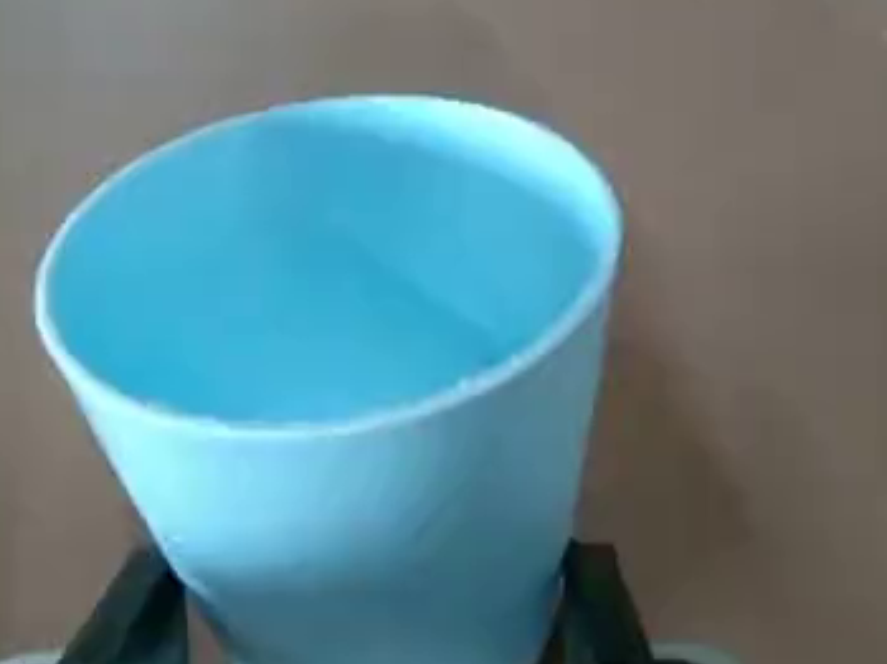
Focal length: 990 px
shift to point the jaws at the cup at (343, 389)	0.8 cm left; 2.4 cm up.
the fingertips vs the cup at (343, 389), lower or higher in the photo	Lower.
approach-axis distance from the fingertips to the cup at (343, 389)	2.5 cm.
